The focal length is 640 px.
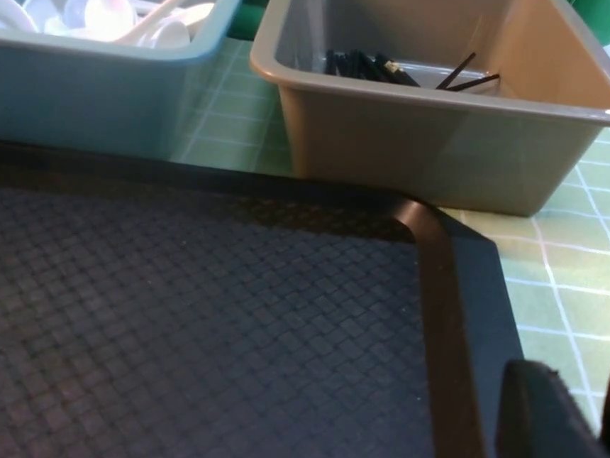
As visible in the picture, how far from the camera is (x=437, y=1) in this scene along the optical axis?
59.3 cm

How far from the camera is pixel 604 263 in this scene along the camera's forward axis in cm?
38.7

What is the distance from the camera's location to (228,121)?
50.2 centimetres

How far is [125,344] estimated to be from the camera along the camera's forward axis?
1.019ft

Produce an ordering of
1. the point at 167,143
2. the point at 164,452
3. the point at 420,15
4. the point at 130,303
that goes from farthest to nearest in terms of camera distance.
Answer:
the point at 420,15
the point at 167,143
the point at 130,303
the point at 164,452

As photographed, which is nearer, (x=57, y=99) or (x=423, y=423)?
(x=423, y=423)

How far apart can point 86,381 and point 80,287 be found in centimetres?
6.3

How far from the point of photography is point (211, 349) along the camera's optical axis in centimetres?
31.1

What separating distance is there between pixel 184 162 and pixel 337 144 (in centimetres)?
11.8

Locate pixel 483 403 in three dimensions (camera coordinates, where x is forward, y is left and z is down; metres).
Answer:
(0.275, -0.078, 0.076)

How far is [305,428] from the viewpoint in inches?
10.97

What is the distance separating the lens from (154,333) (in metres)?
0.32

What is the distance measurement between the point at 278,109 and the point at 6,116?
0.651 feet

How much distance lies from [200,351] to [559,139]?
0.23m

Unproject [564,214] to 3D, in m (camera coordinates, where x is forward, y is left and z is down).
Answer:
(0.430, -0.177, -0.010)

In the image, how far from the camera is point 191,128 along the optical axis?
489 mm

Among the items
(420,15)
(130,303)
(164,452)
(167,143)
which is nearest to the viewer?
(164,452)

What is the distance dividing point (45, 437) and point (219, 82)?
13.97 inches

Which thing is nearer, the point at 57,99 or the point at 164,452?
the point at 164,452

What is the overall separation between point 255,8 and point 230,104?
0.13 meters

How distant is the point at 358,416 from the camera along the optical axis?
0.28 meters

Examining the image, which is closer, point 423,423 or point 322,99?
point 423,423

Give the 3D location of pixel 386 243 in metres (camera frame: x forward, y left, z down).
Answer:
(0.388, -0.049, 0.009)
